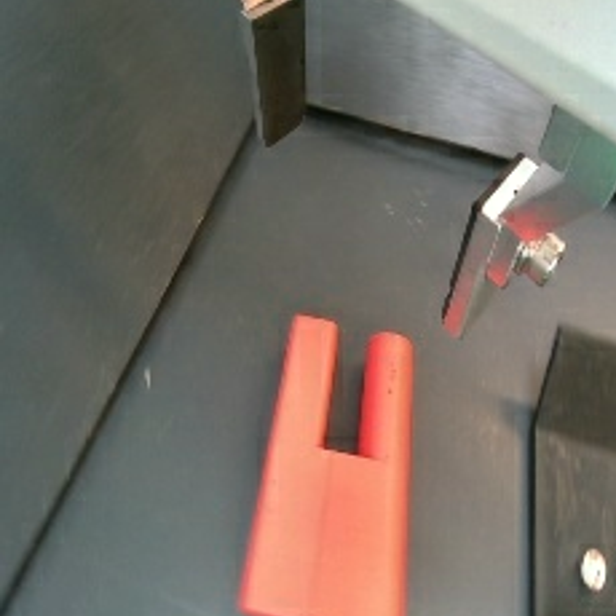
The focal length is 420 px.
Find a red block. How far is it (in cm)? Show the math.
Pixel: (328, 550)
Endpoints: (265, 466), (405, 491)
Span in pixels = √((405 − 265)² + (491 − 466)²) = 142 px
Actual span ≈ 6.0 cm
Depth = focal length × actual span ÷ span in pixels = 420 × 6.0 ÷ 142 = 17.7 cm
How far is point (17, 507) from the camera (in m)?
0.173
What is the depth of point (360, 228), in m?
0.273
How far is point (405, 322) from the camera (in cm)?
24.2
